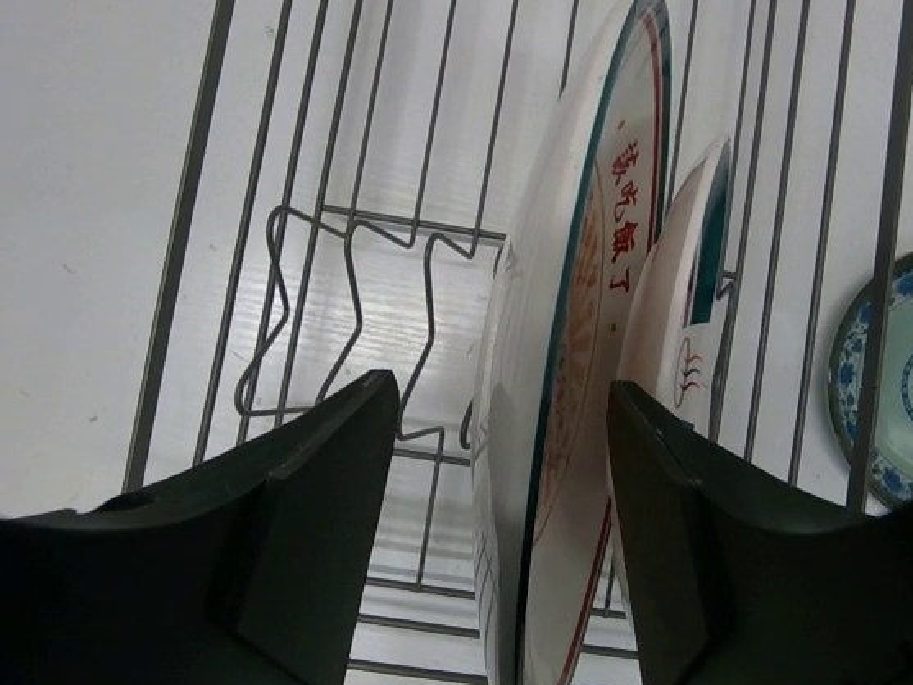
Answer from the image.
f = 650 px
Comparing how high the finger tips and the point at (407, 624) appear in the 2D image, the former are higher.
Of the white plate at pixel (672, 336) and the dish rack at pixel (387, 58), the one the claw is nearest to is the white plate.
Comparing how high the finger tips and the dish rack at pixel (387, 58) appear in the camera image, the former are lower.
